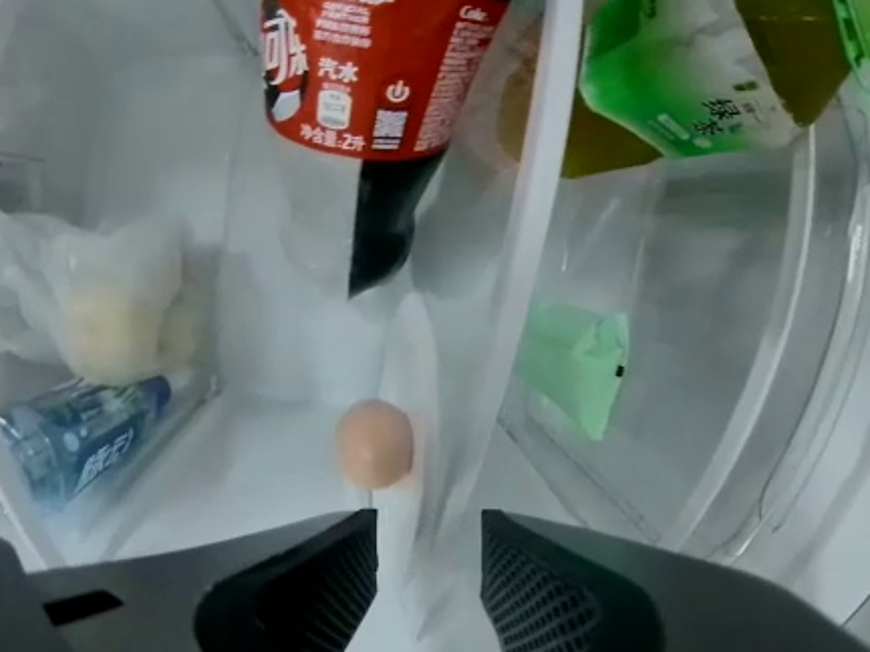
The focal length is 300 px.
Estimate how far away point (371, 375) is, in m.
0.362
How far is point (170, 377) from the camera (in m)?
0.240
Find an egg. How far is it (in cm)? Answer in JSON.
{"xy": [375, 437], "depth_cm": 13.3}
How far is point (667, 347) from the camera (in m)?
0.320
